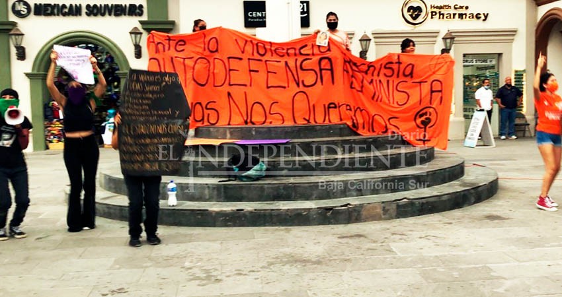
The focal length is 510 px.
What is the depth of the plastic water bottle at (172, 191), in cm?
622.7
